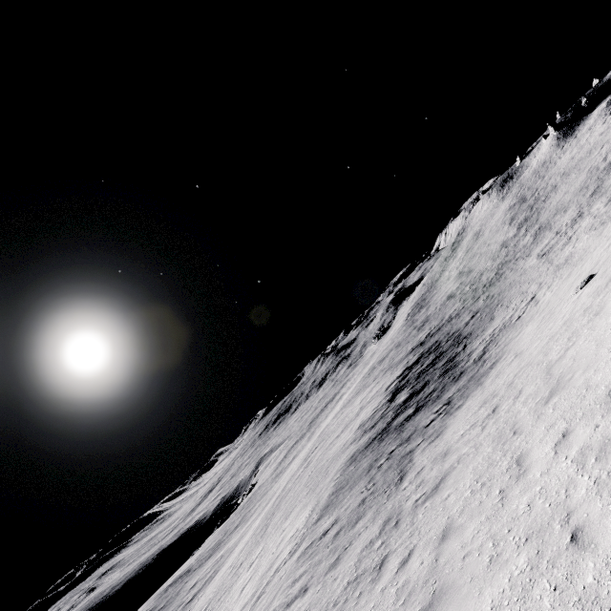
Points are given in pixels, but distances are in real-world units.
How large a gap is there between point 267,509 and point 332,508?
25845 millimetres

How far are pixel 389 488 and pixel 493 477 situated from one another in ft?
18.7

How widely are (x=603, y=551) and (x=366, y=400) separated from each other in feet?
101

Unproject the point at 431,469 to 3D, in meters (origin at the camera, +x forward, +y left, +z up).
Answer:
(10.01, -4.11, -5.36)

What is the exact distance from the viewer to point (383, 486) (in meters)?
12.1

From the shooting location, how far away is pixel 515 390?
992 cm

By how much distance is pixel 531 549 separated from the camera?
4230 millimetres

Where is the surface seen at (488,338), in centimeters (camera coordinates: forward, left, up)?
(2075, -1242, -224)

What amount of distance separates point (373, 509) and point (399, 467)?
2348 mm

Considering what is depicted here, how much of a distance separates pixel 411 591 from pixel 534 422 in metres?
4.49

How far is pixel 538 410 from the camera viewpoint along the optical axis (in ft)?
24.3

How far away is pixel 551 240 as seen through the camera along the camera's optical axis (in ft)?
100

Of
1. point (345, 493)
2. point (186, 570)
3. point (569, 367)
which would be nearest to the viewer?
point (569, 367)

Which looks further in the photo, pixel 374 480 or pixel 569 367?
pixel 374 480

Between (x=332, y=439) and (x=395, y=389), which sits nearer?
(x=395, y=389)

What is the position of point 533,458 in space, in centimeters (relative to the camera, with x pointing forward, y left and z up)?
(600, -447, -301)

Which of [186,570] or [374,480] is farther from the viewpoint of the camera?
[186,570]

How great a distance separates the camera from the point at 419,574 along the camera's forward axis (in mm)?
5855

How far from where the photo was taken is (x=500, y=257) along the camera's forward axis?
45.1 meters

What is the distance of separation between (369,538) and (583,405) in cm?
688

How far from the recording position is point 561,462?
5.14 metres

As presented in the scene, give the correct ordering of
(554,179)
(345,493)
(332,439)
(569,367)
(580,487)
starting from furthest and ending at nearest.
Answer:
(554,179)
(332,439)
(345,493)
(569,367)
(580,487)

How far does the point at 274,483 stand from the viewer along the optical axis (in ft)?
198
